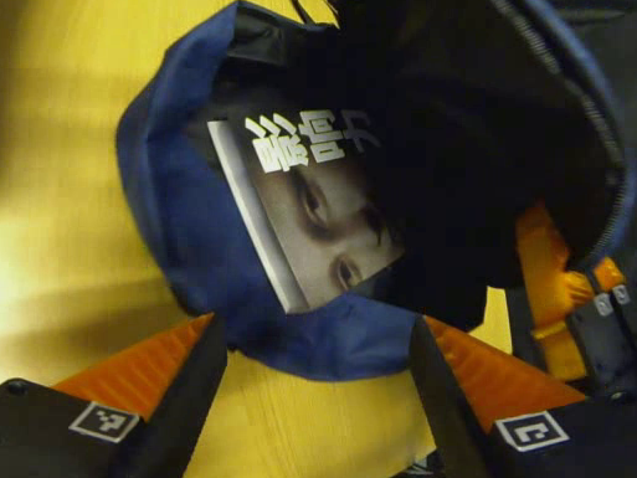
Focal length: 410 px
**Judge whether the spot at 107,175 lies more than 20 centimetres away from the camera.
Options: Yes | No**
Yes

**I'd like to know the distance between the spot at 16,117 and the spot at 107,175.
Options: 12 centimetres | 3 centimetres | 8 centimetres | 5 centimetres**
8 centimetres

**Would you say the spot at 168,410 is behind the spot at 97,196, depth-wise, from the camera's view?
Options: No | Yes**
No

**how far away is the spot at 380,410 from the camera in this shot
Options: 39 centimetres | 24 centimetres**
39 centimetres

